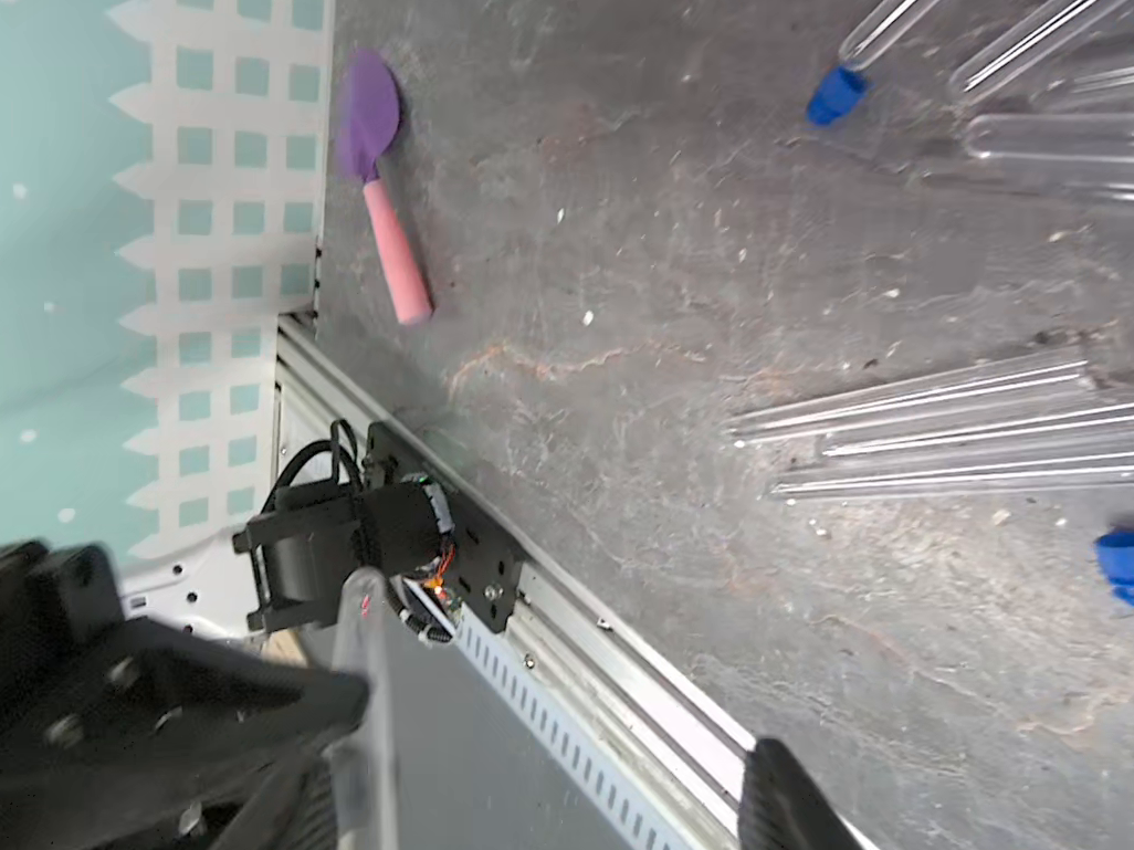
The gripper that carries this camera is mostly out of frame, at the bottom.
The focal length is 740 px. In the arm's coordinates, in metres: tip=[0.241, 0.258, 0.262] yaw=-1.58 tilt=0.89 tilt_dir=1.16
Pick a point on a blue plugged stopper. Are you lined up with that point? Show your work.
Blue plugged stopper: at (1130, 556)
Where the gripper would land if lowered vertically: (1079, 472)
Error right in the picture ≈ 0.018 m
Error up in the picture ≈ -0.021 m
Picture right, in the arm's axes = (cos(yaw), sin(yaw)) = (cos(-1.58), sin(-1.58)) = (-0.009, -1.000)
Picture up, in the arm's axes = (-sin(yaw), cos(yaw)) = (1.000, -0.009)
Move = error right · picture right + error up · picture up = 0.018 · (-0.009, -1.000) + (-0.021) · (1.000, -0.009) = (-0.021, -0.018) m
Target = tip + move = (0.241, 0.258) + (-0.021, -0.018) = (0.220, 0.240) m
Length of the move = √((-0.021)² + (-0.018)²) = 0.028 m
Lined up (within 0.02 m)? 0.028 ≥ 0.02, so no
